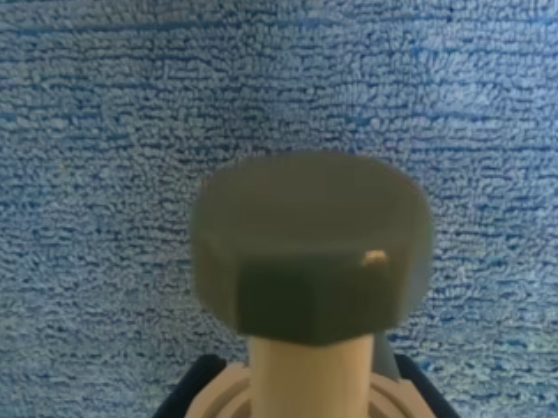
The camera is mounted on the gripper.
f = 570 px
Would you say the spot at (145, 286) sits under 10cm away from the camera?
Nope.

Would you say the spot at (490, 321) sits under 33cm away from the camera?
Yep.

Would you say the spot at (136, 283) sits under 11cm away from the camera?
Nope.

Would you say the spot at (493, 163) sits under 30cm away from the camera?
Yep.

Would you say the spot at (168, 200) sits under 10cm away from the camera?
Nope.

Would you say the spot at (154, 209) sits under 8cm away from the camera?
Nope.

